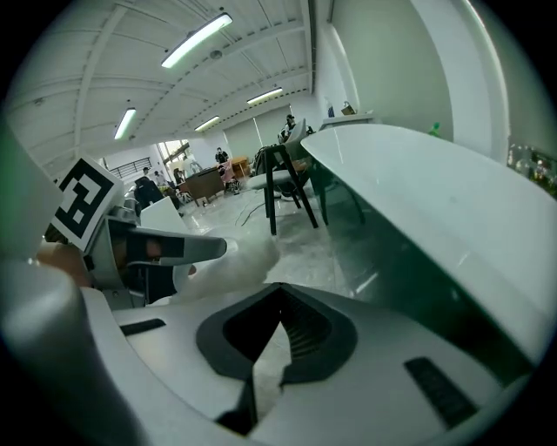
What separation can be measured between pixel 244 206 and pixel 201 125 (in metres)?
4.543

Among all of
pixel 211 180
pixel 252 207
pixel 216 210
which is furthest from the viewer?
pixel 211 180

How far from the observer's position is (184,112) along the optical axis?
289.2 centimetres

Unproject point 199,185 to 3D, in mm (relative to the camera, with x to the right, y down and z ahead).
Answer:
(-1751, -776, 2593)

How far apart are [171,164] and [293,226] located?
20.158ft

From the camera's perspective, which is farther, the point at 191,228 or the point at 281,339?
the point at 191,228

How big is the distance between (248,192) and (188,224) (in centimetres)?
124.3

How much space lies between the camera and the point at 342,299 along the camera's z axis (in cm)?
7.4

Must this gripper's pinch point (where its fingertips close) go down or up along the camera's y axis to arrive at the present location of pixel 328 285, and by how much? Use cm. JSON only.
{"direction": "down", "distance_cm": 24.4}

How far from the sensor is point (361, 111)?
1.193 meters

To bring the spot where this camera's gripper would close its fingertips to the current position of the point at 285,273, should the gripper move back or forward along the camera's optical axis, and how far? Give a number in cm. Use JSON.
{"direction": "forward", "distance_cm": 57.7}

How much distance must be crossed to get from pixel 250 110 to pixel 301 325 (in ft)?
18.755

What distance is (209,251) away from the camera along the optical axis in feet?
0.428

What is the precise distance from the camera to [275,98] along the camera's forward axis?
3666 millimetres

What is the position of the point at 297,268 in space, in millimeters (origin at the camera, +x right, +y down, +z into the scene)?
(99, 261, 693)

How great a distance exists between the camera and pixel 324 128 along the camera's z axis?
1028 millimetres

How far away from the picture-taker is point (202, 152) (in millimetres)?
4546

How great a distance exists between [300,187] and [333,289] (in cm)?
59.3

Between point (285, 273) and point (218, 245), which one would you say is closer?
point (218, 245)

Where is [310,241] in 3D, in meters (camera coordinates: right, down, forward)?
(0.208, 0.138, 0.857)

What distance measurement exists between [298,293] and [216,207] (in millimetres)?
2531

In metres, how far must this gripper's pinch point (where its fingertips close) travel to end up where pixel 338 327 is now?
0.067

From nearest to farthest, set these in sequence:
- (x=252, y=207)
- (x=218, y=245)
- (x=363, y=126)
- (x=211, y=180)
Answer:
(x=218, y=245) → (x=363, y=126) → (x=252, y=207) → (x=211, y=180)

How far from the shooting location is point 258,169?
4.850 ft

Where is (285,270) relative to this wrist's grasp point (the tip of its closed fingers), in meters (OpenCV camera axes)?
(0.044, 0.222, 0.597)

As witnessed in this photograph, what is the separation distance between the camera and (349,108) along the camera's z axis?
84.6 cm

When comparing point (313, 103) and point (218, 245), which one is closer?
point (218, 245)
